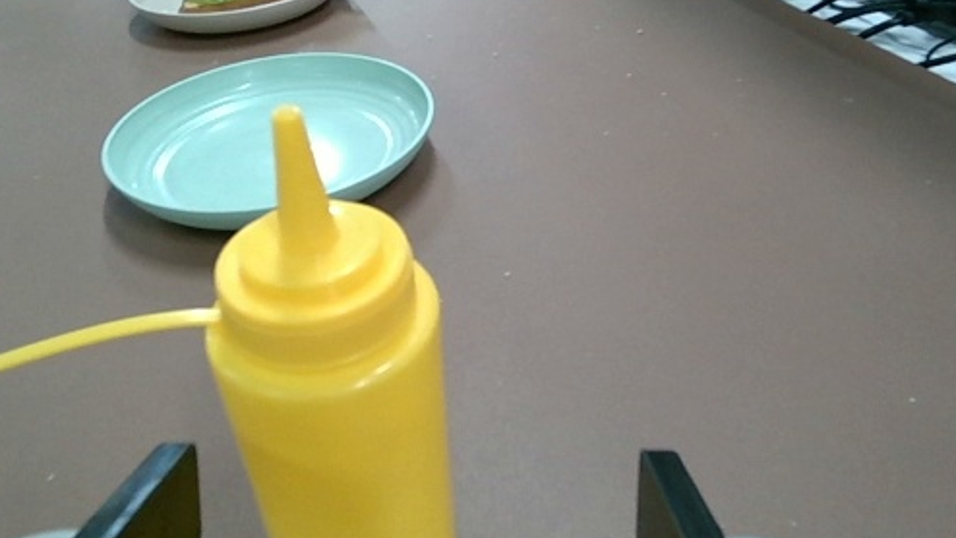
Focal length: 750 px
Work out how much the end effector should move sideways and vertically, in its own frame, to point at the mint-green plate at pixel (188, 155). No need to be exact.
Aligning the claw with the mint-green plate at pixel (188, 155) in the gripper frame takes 7 inches left and 2 inches up.
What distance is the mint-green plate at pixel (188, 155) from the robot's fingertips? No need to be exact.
From the end effector fingertips to the mint-green plate at pixel (188, 155) it is 14 inches.
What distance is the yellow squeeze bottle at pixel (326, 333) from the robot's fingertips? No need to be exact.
From the end effector fingertips to the yellow squeeze bottle at pixel (326, 333) it is 2 inches.
